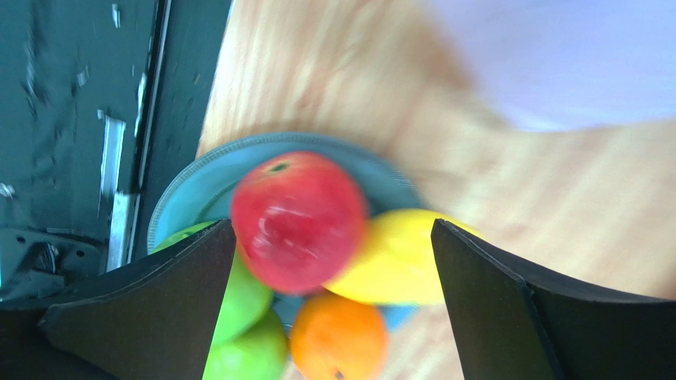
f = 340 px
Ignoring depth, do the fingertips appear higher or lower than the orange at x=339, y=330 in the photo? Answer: higher
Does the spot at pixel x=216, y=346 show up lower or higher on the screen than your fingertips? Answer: lower
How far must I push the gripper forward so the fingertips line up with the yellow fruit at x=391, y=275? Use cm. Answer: 1 centimetre
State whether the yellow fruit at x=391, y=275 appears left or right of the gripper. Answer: right
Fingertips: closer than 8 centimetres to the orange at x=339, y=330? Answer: no
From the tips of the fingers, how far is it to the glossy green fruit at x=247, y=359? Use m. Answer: 0.14 metres
